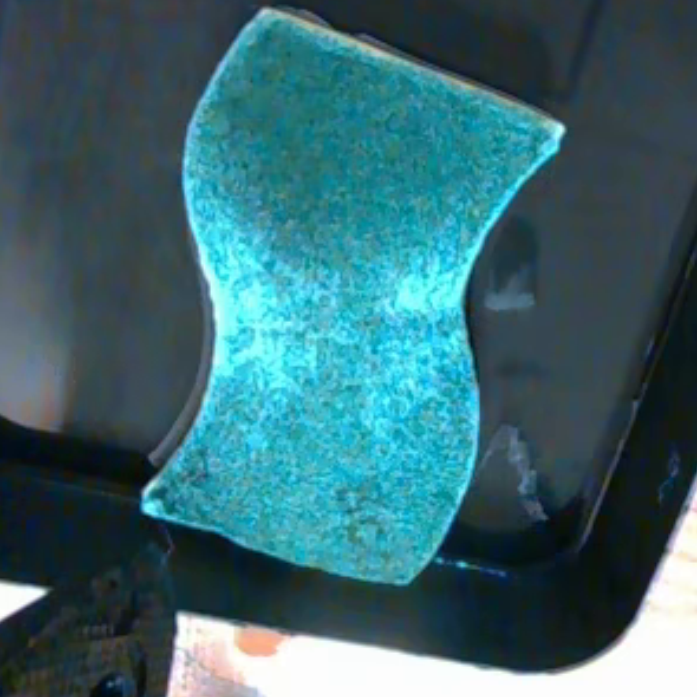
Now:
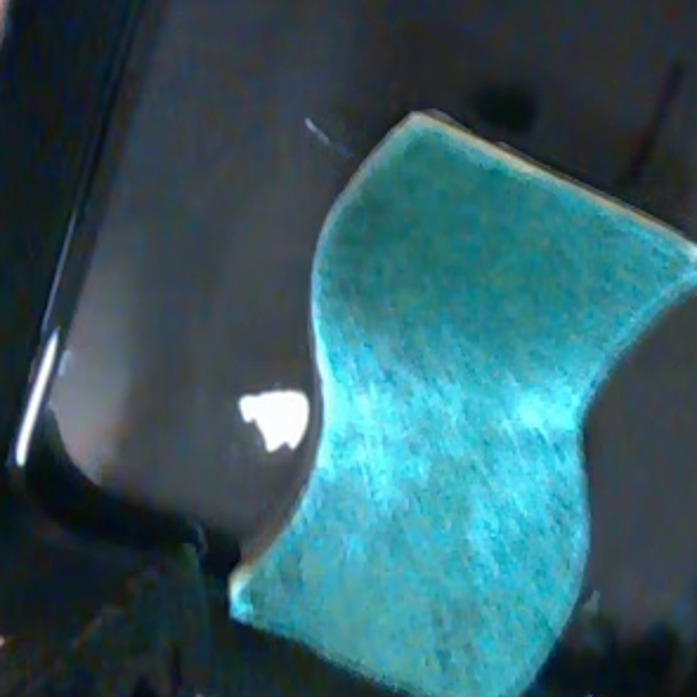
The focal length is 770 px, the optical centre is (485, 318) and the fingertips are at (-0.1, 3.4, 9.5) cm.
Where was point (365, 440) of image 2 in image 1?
[254, 334]
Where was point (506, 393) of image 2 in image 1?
[382, 275]
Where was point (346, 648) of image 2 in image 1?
[257, 532]
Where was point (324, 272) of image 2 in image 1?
[193, 172]
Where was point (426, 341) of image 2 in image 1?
[298, 231]
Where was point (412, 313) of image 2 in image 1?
[281, 204]
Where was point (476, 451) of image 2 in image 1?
[359, 333]
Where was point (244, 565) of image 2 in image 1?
[158, 472]
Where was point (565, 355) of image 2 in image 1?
[435, 234]
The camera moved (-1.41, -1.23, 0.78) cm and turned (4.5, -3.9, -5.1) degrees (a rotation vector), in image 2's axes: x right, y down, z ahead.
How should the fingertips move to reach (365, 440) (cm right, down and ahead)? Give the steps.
Same point in image 1: (254, 334)
Lens distortion: small
Corrected for the turn = (254, 334) rotated by (-4.5, 3.9, 5.1) degrees = (306, 376)
Disparity in y = 376 - 440 = -64 px
Pixels from centre = 376 - 318 = 58 px
Depth = (focal length * move down - pixels from centre * move ahead) / disparity = (770 * (-1.23) - 58 * 0.78) / (-64) = (-947.1 - 45.24) / (-64) = -992.34 / (-64) = 15.5 cm
Right of the camera = (x - centre x) * depth / focal length = (365 - 485) * 15.5 / 770 = -2.4 cm
Down from the camera = (y - centre y) * depth / focal length = (440 - 318) * 15.5 / 770 = 2.5 cm
Offset = (right, down, depth) - fingertips = (-2.4, 2.5, 15.5) - (-0.1, 3.4, 9.5) = (-2.3, -0.9, 6.0) cm
If I closed now, would that point be between the fingertips? no
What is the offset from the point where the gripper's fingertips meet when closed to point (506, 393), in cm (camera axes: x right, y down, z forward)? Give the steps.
Same point in image 1: (382, 275)
Lens distortion: small
Corrected for the turn = (382, 275) rotated by (-4.5, 3.9, 5.1) degrees = (437, 329)
Disparity in x = 437 - 506 = -69 px
Pixels from centre = 437 - 485 = -48 px
Depth = (focal length * move right - pixels from centre * move ahead) / disparity = (770 * (-1.41) - (-48) * 0.78) / (-69) = (-1085.7 - (-37.44)) / (-69) = -1048.26 / (-69) = 15.2 cm
Right of the camera = (x - centre x) * depth / focal length = (506 - 485) * 15.2 / 770 = 0.4 cm
Down from the camera = (y - centre y) * depth / focal length = (393 - 318) * 15.2 / 770 = 1.5 cm
Offset = (right, down, depth) - fingertips = (0.4, 1.5, 15.2) - (-0.1, 3.4, 9.5) = (0.5, -1.9, 5.7) cm
If I closed now, would that point be between the fingertips? no
